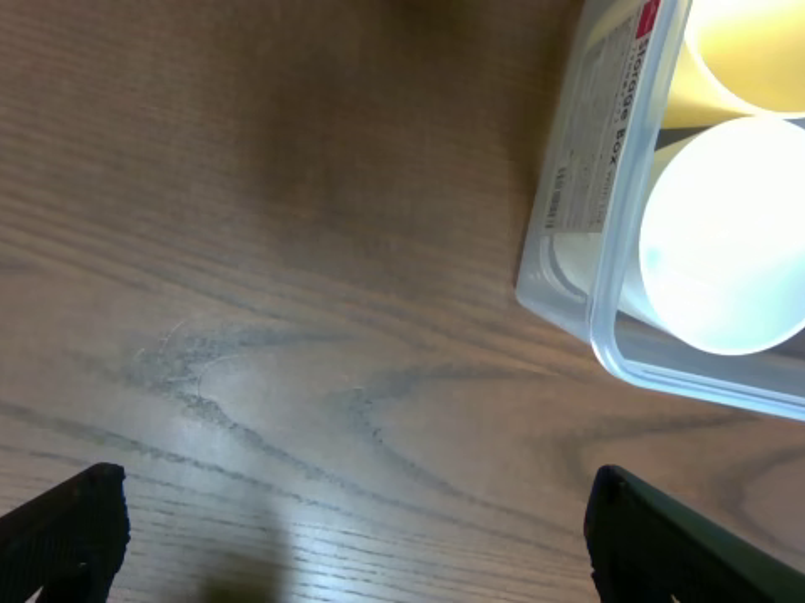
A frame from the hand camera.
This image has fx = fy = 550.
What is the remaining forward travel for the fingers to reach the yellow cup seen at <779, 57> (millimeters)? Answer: 142 mm.
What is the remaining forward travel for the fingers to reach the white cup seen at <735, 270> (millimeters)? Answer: 102 mm.
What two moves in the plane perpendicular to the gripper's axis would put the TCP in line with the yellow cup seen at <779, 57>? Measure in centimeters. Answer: Right: 15.3 cm, then up: 6.8 cm.
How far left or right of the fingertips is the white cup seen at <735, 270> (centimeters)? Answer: Right: 13.3 cm.
